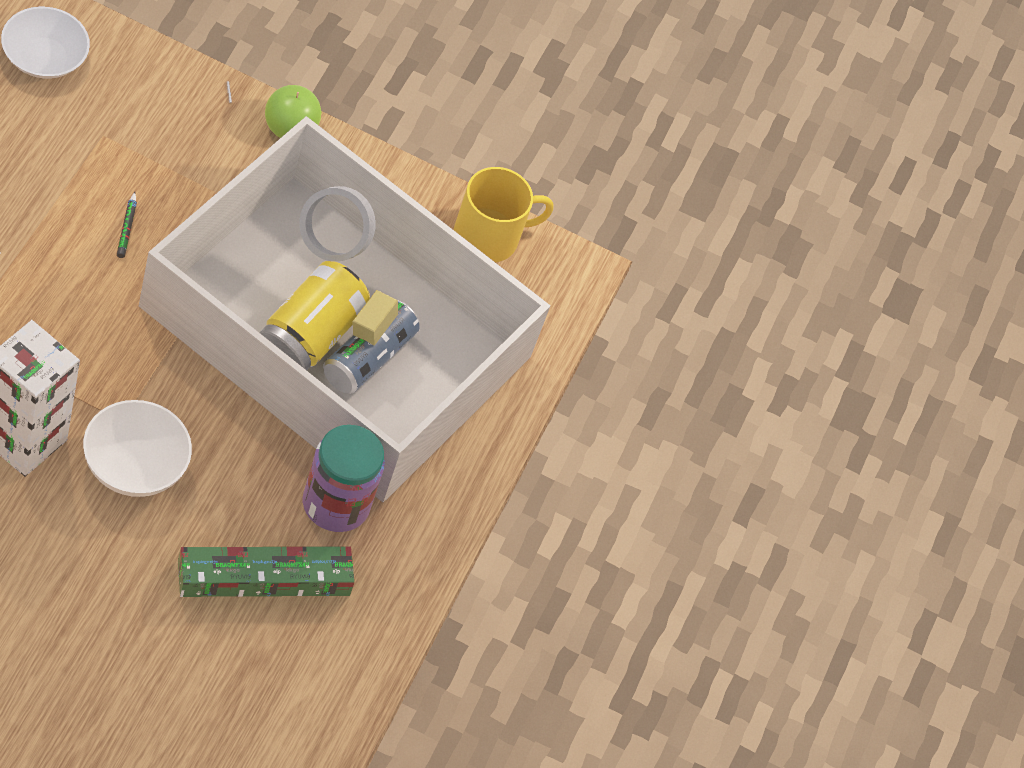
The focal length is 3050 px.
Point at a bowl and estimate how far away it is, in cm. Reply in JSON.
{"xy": [45, 42], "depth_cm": 399.4}
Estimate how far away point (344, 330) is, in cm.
378.5
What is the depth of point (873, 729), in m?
4.727
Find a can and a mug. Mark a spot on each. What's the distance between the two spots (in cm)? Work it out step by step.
Can: pixel (368, 356), depth ≈ 377.6 cm
Mug: pixel (498, 211), depth ≈ 399.6 cm
Offset across the image ≈ 25.0 cm
Depth offset = 399.6 − 377.6 = 22.0 cm
Straight-line distance = √(offset across the image² + depth offset²) = √(25.0² + 22.0²) = 33.3 cm
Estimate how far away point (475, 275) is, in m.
3.837
